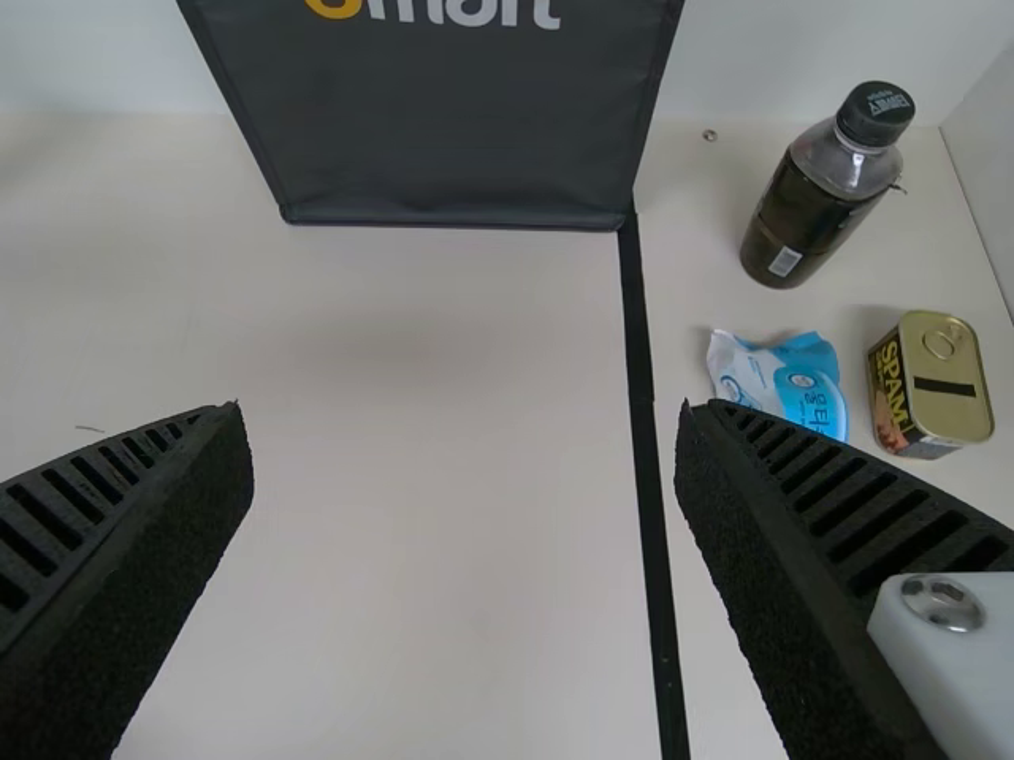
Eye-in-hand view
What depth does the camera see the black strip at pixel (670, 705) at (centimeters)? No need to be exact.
38
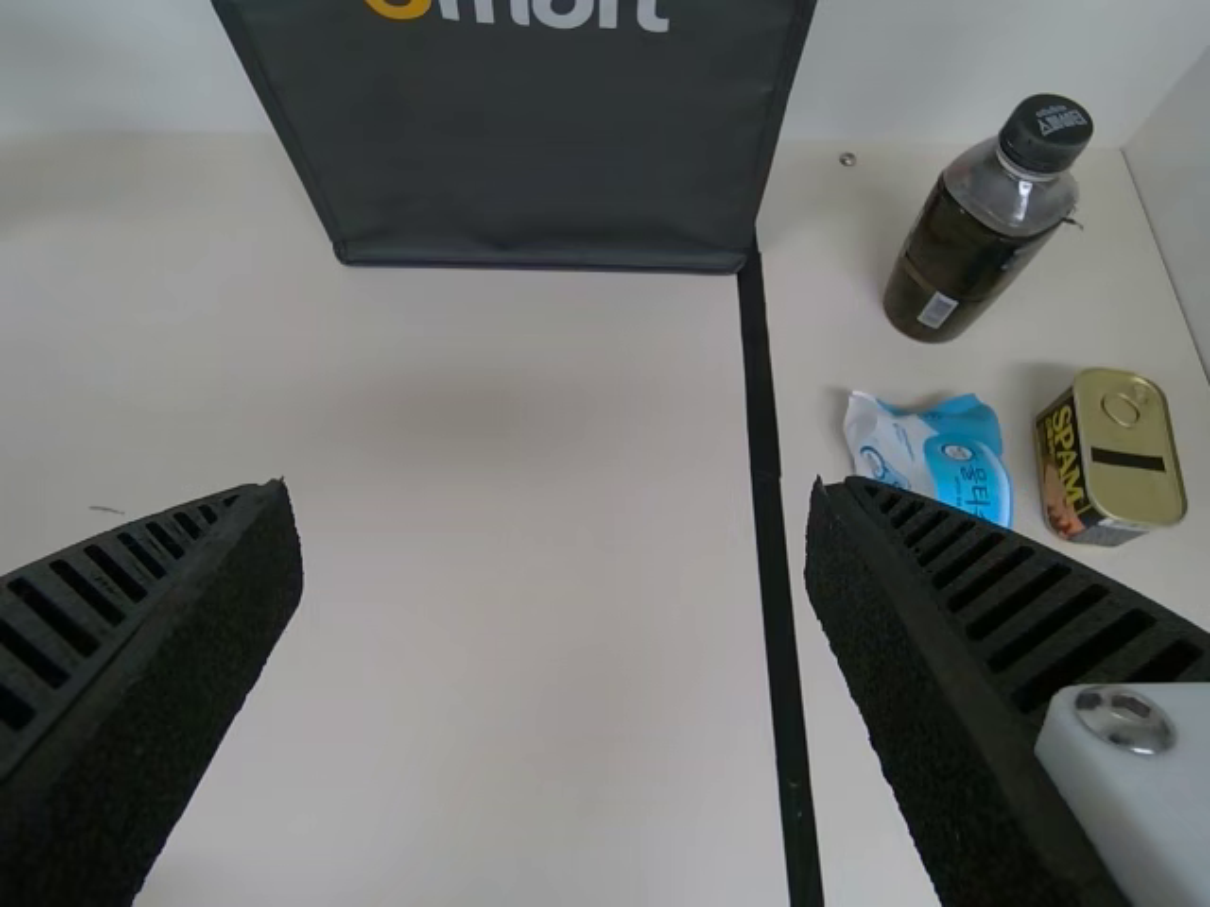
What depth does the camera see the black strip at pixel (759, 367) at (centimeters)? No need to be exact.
50
